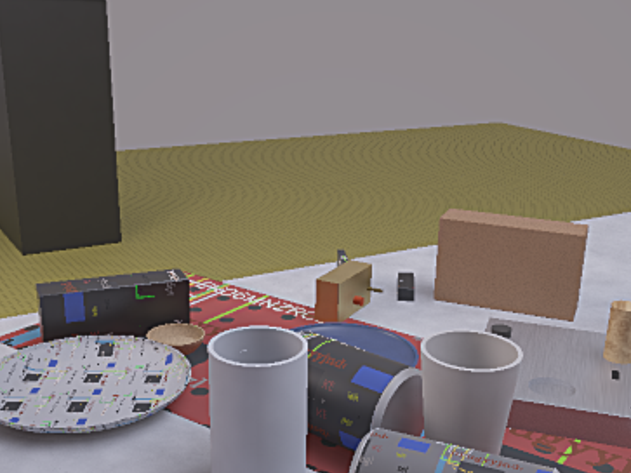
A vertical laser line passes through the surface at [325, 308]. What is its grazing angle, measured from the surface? About 0 degrees
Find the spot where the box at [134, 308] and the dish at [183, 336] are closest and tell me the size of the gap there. About 13 millimetres
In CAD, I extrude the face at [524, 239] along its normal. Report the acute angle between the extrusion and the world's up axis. About 90 degrees
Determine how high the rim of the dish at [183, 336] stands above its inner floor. About 11 millimetres
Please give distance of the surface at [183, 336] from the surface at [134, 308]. About 54 millimetres
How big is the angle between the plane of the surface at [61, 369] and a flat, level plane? About 1 degree
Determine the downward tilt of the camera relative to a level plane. About 16 degrees
